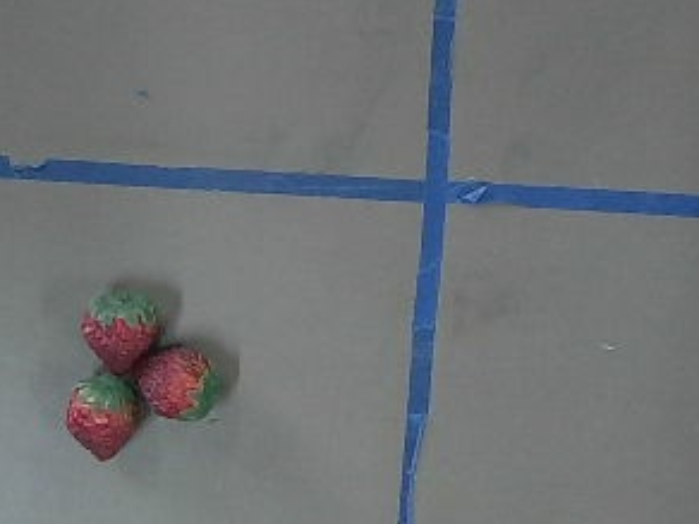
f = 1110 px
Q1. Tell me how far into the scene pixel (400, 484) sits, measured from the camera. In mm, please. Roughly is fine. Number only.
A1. 497

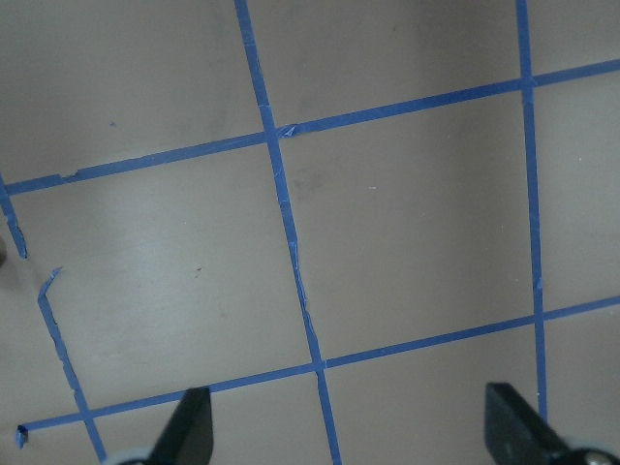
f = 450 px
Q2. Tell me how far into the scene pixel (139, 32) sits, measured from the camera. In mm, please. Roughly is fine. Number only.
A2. 364

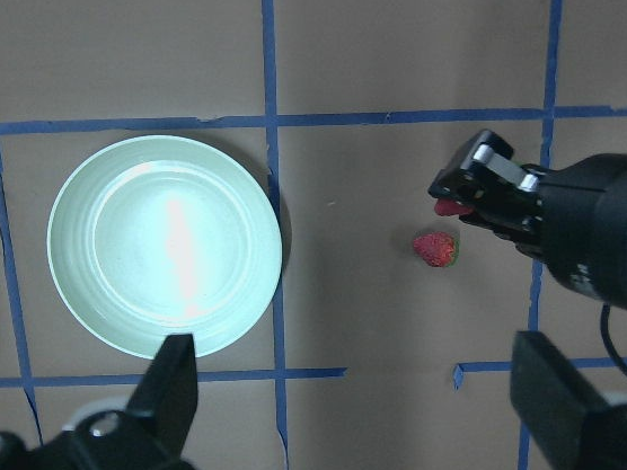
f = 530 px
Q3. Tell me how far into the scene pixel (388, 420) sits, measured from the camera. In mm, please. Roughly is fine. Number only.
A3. 510

